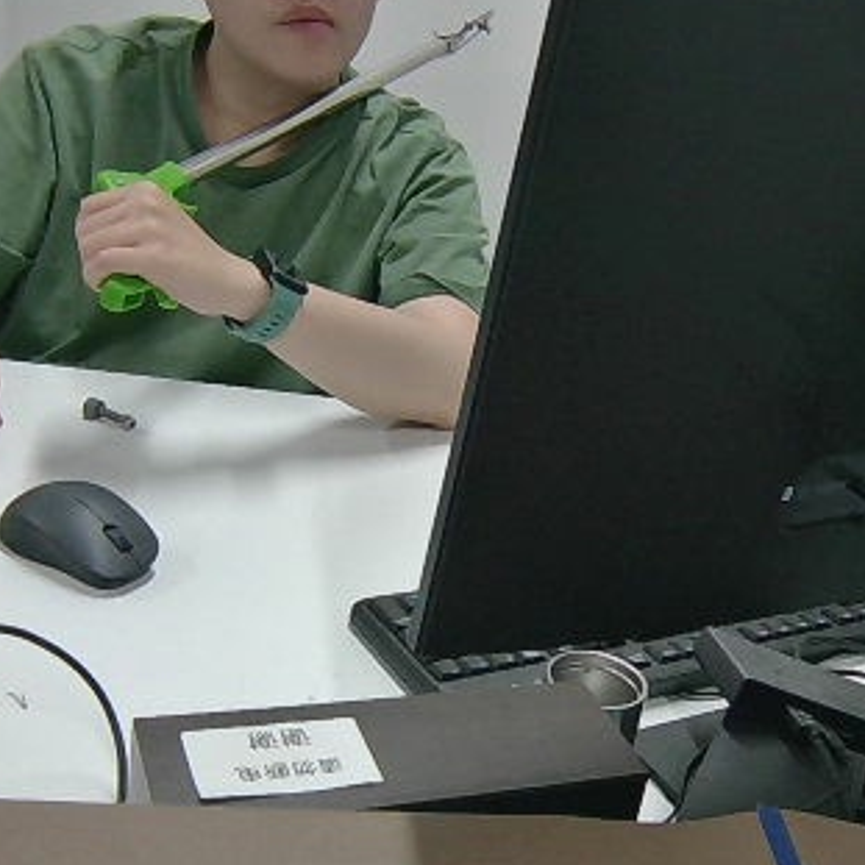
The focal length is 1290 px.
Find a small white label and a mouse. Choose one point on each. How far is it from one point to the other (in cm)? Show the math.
Small white label: at (279, 755), depth ≈ 57.3 cm
Mouse: at (73, 527), depth ≈ 79.5 cm
Gap in the image plane ≈ 20.7 cm
Depth gap = 79.5 − 57.3 = 22.2 cm
Total distance = √(gap in the image plane² + depth gap²) = √(20.7² + 22.2²) = 30.4 cm
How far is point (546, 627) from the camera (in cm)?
56.6
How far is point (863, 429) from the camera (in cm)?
60.3
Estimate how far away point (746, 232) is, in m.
0.504
